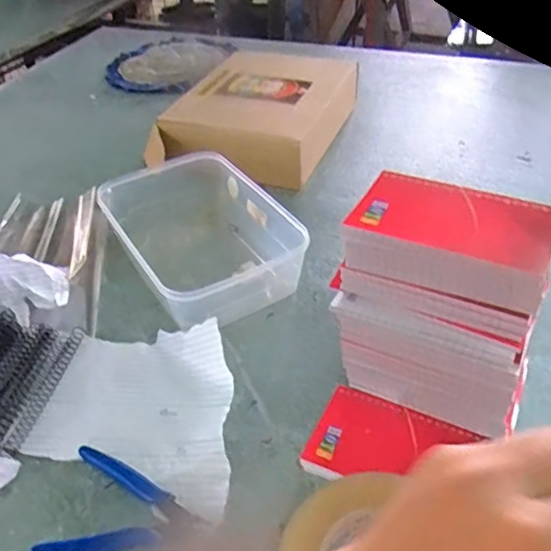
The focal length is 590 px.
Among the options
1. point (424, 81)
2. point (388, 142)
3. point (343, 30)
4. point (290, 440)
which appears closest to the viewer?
point (290, 440)

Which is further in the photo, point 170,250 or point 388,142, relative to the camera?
point 388,142

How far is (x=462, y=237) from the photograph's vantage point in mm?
386

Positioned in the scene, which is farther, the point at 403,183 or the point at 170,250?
the point at 170,250

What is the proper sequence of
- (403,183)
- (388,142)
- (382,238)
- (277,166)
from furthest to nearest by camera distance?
(388,142), (277,166), (403,183), (382,238)

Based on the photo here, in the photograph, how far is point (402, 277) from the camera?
1.361ft

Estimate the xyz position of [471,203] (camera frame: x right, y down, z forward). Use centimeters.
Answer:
(13.9, -5.2, 41.7)

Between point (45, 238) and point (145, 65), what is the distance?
1.957 feet

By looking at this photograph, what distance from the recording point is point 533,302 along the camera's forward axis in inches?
14.69

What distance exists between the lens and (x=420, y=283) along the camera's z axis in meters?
0.411

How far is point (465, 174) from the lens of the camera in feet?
2.672

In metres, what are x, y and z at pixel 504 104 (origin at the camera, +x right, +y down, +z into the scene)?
(0.389, -0.291, 0.997)

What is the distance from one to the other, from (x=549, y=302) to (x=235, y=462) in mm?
356

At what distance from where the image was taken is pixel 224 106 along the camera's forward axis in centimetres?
83.6

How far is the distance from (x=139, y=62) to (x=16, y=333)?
80.0 cm

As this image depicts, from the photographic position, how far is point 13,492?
46.3cm

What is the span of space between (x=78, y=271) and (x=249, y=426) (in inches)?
12.18

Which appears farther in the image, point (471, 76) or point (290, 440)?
point (471, 76)

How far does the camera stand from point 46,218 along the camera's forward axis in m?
0.763

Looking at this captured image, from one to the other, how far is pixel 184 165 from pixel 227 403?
334 millimetres

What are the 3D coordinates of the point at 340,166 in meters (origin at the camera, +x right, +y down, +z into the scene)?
(0.093, -0.155, 0.831)

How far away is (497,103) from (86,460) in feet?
2.860

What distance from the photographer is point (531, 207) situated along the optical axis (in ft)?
1.335
